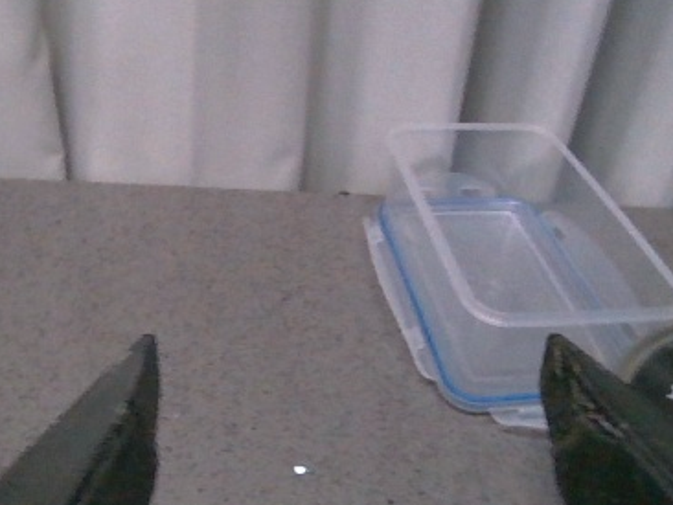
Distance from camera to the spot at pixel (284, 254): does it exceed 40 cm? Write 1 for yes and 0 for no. 1
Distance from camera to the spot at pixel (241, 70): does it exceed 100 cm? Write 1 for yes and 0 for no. 0
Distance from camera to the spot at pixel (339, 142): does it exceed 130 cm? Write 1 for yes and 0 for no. 0
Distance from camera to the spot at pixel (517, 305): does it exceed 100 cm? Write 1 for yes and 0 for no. 0
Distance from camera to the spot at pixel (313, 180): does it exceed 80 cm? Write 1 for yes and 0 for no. 0
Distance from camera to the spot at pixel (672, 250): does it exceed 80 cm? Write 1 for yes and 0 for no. 0
